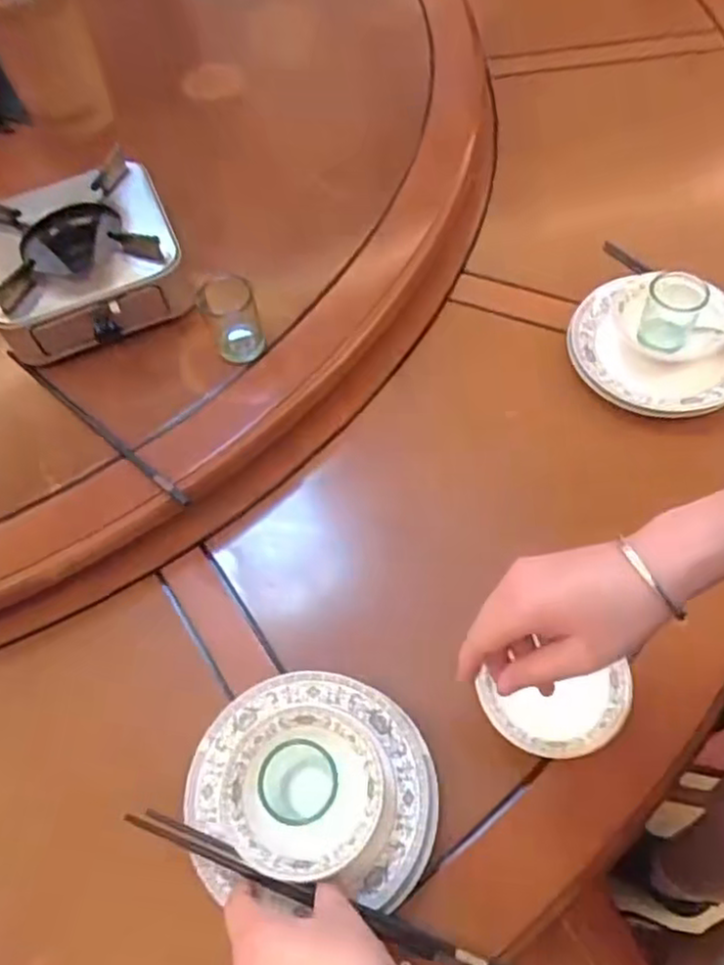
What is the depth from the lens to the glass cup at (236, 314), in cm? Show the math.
Opposite edges: (218, 275), (244, 365)
Actual size parallel to the image plane ≈ 8.6 cm
Size in pixels = √((244 - 218)² + (365 - 275)²) = 94 px
Focal length ≈ 710 px
Depth = focal length × actual size / size in pixels = 710 × 8.6 / 94 = 65.0 cm
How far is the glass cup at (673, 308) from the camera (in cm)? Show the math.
Opposite edges: (684, 272), (663, 353)
Actual size parallel to the image plane ≈ 7.9 cm
Size in pixels = √((684 - 663)² + (353 - 272)²) = 84 px
Depth = focal length × actual size / size in pixels = 710 × 7.9 / 84 = 66.8 cm
